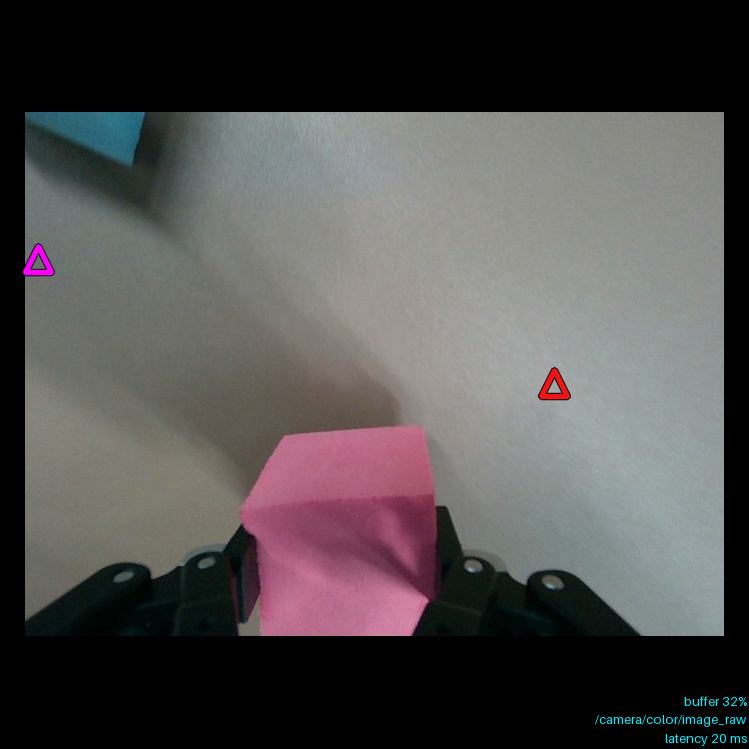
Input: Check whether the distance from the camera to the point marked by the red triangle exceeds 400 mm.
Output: No
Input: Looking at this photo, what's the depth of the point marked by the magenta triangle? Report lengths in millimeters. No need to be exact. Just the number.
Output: 183
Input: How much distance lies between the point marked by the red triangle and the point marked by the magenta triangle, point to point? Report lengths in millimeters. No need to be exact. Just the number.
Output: 235
